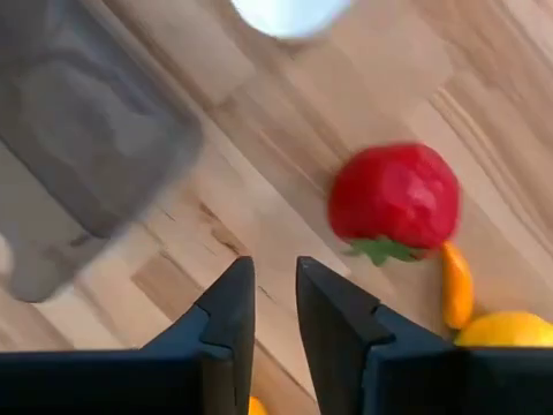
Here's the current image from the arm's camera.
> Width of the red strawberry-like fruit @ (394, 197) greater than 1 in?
Yes
